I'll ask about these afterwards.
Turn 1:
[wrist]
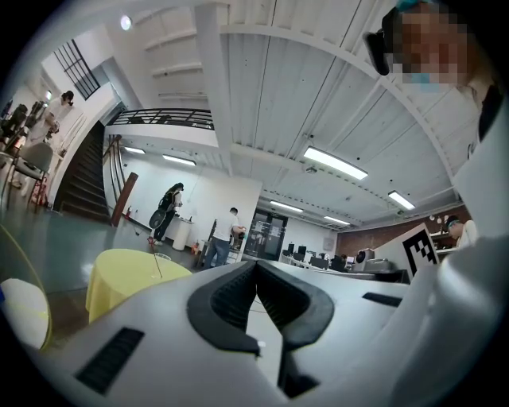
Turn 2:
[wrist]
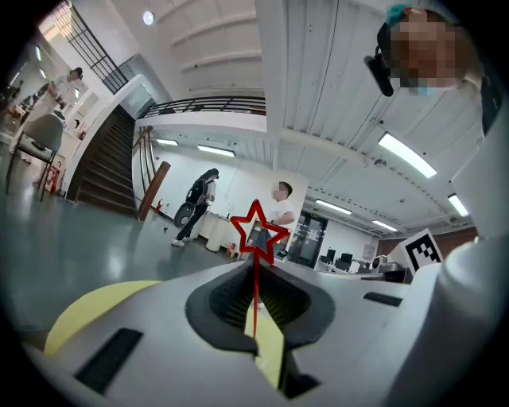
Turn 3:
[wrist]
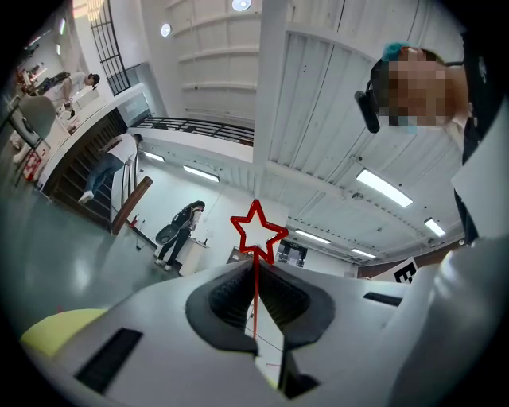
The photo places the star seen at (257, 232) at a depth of 8.8 ft.
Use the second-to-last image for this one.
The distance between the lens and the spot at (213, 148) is 8.9 ft.
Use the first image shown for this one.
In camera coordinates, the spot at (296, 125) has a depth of 5.1 ft.
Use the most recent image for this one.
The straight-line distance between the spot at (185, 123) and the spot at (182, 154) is 3.6 ft.
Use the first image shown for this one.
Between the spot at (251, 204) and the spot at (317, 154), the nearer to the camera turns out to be the spot at (317, 154).
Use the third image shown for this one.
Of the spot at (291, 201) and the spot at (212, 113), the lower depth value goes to the spot at (291, 201).
